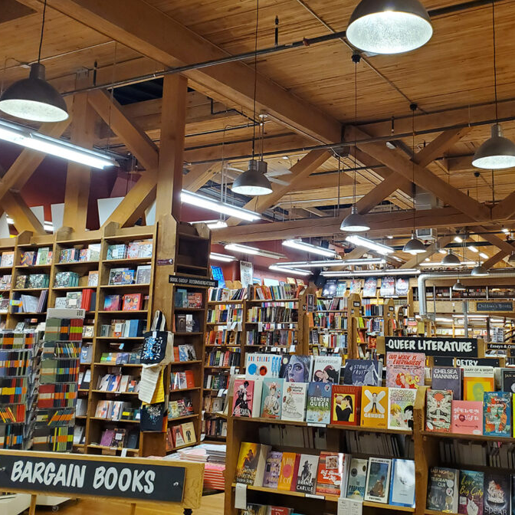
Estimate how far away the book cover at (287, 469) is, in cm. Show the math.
Opposite edges: (291, 452), (285, 490)
True span ≈ 29.3 cm
Span in pixels = √((291 − 285)² + (490 − 452)²) = 38 px
Focal length ≈ 530 px
Depth = focal length × true span / span in pixels = 530 × 29.3 / 38 = 408.7 cm
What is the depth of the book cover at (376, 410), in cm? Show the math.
Opposite edges: (375, 386), (373, 427)
True span ≈ 29.9 cm
Span in pixels = √((375 − 373)² + (427 − 386)²) = 41 px
Depth = focal length × true span / span in pixels = 530 × 29.9 / 41 = 386.5 cm
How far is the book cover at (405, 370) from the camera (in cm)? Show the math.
Opposite edges: (385, 370), (425, 370)
True span ≈ 30.0 cm
Span in pixels = 425 − 385 = 40 px
Depth = focal length × true span / span in pixels = 530 × 30.0 / 40 = 397.5 cm
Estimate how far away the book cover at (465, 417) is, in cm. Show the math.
Opposite edges: (467, 400), (467, 434)
True span ≈ 23.3 cm
Span in pixels = 434 − 400 = 34 px
Depth = focal length × true span / span in pixels = 530 × 23.3 / 34 = 363.2 cm
